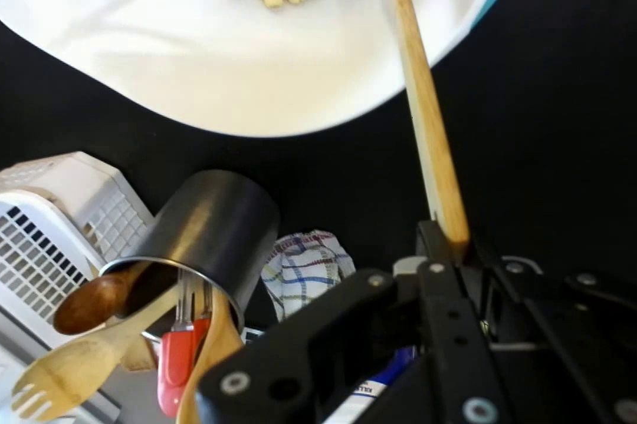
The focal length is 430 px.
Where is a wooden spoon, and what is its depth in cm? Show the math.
Position in the image: (94, 302)
Opposite edges: (91, 280), (115, 313)
Span in pixels = √((115 - 91)² + (313 - 280)²) = 41 px
Real span ≈ 3.6 cm
Depth = focal length · real span / span in pixels = 430 · 3.6 / 41 = 37.8 cm
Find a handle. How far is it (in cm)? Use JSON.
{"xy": [440, 178], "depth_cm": 16.7}
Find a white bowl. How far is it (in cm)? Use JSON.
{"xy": [246, 69], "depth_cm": 34.5}
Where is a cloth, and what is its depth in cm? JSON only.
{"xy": [309, 264], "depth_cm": 56.8}
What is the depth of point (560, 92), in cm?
39.1
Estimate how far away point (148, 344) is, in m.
0.543
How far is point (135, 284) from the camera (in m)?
0.452
